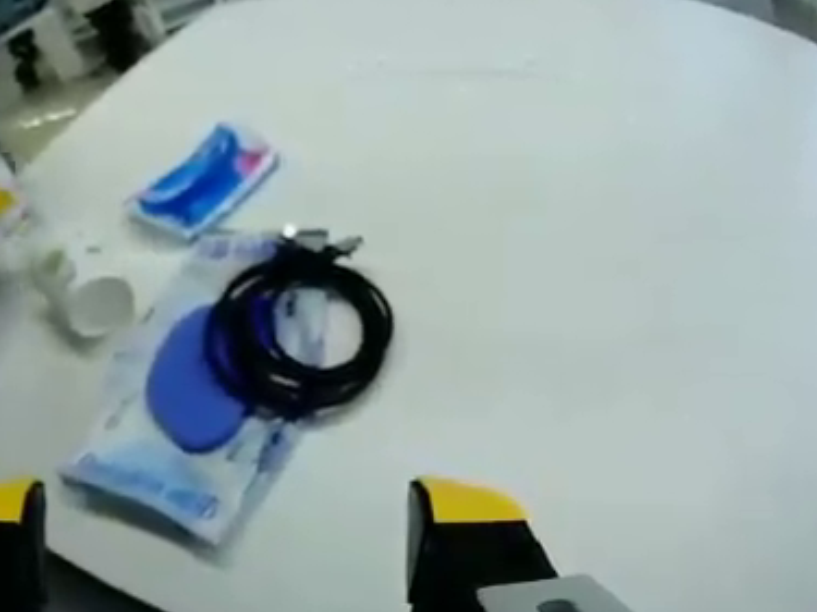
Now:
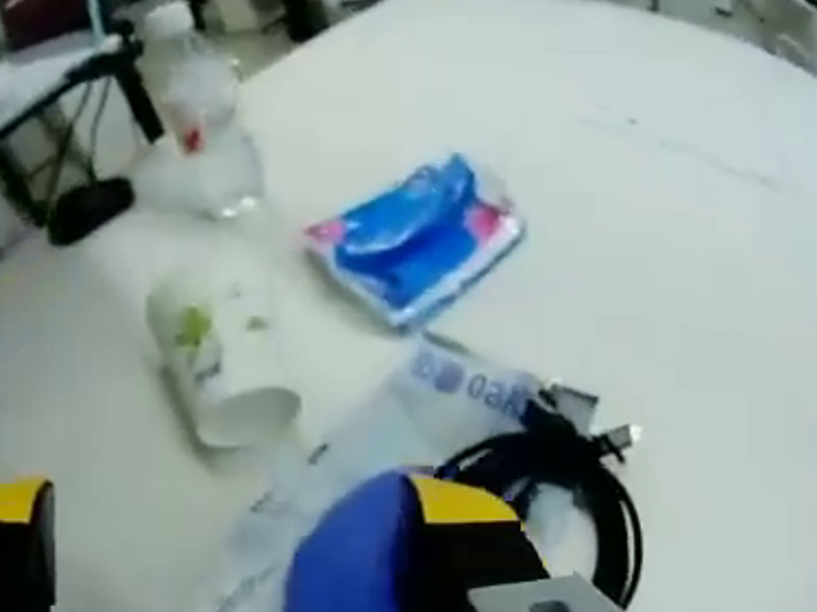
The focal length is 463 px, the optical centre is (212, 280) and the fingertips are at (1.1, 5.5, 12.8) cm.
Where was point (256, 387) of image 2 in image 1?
[98, 277]
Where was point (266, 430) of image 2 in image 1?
[116, 318]
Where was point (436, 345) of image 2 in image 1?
[210, 234]
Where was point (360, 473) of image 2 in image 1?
[175, 317]
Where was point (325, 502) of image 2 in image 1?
[158, 340]
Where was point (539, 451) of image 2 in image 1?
[290, 271]
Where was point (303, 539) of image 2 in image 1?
[150, 366]
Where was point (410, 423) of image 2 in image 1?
[200, 283]
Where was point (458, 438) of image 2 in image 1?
[234, 281]
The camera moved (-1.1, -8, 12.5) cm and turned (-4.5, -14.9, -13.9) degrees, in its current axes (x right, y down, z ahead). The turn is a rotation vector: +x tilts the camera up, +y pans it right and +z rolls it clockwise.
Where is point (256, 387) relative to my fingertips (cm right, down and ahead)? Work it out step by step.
In image 1: (98, 277)
Lens distortion: small
With the camera's turn undone = (98, 277) rotated by (4.5, 14.9, 13.9) degrees = (228, 229)
Parallax in y = 229 - 387 = -158 px
Pixels from centre = 229 - 280 = -51 px
Depth = (focal length * move down - pixels from centre * move ahead) / parallax = (463 * (-8) - (-51) * 12.5) / (-158) = (-3704 - (-637.5)) / (-158) = -3066.5 / (-158) = 19.4 cm
Right of the camera = (x - centre x) * depth / focal length = (256 - 212) * 19.4 / 463 = 1.8 cm
Down from the camera = (y - centre y) * depth / focal length = (387 - 280) * 19.4 / 463 = 4.5 cm
Offset = (right, down, depth) - fingertips = (1.8, 4.5, 19.4) - (1.1, 5.5, 12.8) = (0.7, -1.0, 6.6) cm
Between the fingers? no
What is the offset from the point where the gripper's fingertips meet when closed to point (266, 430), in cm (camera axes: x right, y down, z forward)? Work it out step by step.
In image 1: (116, 318)
Lens distortion: small
With the camera's turn undone = (116, 318) rotated by (4.5, 14.9, 13.9) degrees = (235, 272)
Parallax in y = 272 - 430 = -158 px
Pixels from centre = 272 - 280 = -8 px
Depth = (focal length * move down - pixels from centre * move ahead) / parallax = (463 * (-8) - (-8) * 12.5) / (-158) = (-3704 - (-100)) / (-158) = -3604 / (-158) = 22.8 cm
Right of the camera: about 2.8 cm
Down from the camera: about 7.7 cm
Offset = (right, down, depth) - fingertips = (2.8, 7.7, 22.8) - (1.1, 5.5, 12.8) = (1.7, 2.2, 10.0) cm
Between the fingers? no
